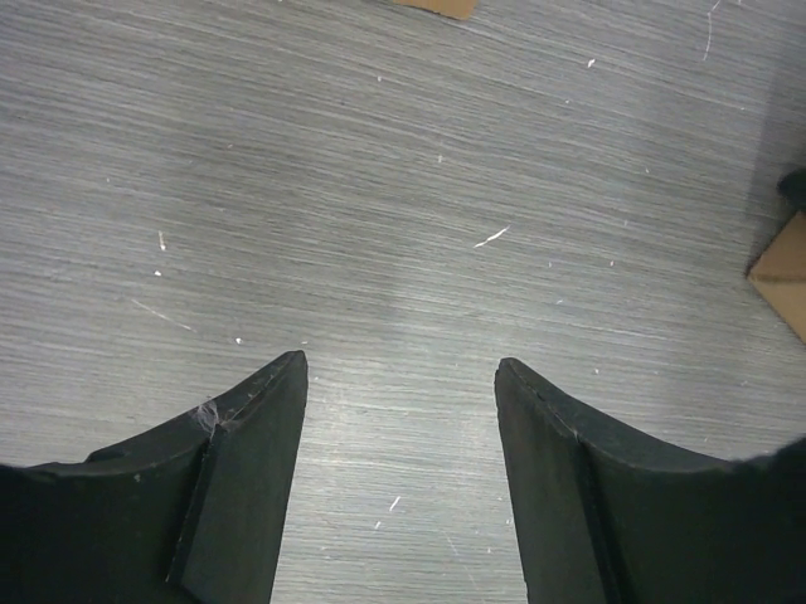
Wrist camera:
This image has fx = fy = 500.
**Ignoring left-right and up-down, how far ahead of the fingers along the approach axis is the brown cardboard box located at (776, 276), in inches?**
5.4 inches

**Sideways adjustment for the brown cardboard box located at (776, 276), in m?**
right by 0.247 meters

